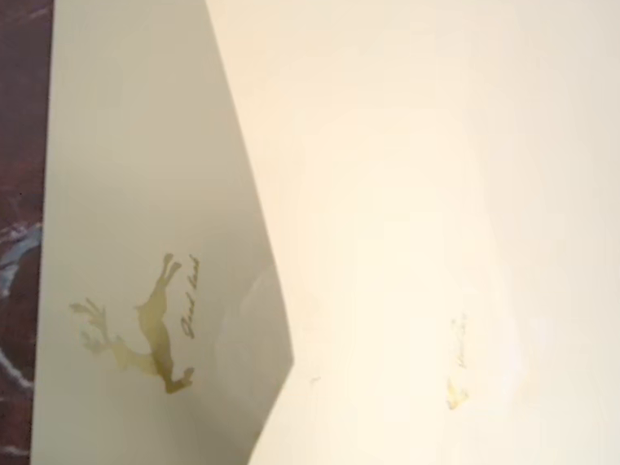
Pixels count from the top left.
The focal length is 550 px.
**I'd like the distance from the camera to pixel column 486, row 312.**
Its depth is about 17.6 centimetres.

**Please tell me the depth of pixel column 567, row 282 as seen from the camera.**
The depth is 19.4 centimetres.

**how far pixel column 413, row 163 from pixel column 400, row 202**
Around 1.1 centimetres.

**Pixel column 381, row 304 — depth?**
It's 15.6 centimetres away.

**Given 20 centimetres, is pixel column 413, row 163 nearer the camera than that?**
Yes

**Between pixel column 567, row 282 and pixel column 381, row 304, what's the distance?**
About 7.2 centimetres apart.

